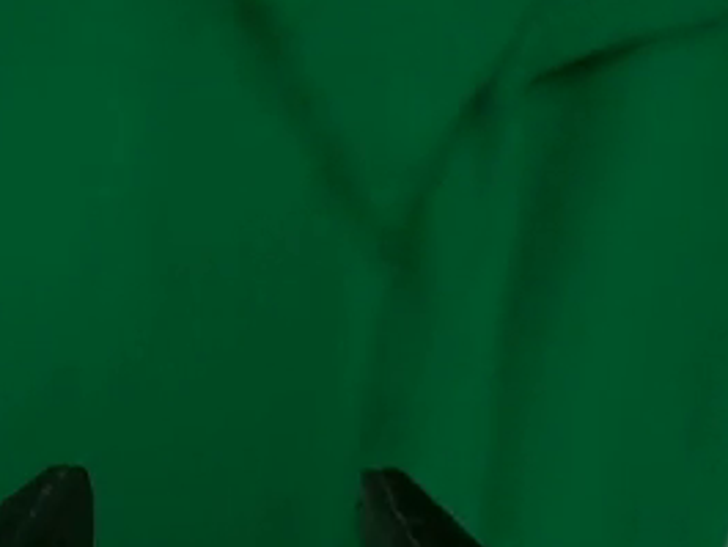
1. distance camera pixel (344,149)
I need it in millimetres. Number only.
247
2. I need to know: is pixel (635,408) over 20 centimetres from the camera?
yes
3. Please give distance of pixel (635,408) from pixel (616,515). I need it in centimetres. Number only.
2.9
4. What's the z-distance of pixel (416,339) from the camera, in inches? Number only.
10.4
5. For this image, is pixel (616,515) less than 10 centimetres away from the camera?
no
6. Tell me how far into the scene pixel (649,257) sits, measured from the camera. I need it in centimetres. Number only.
27.6
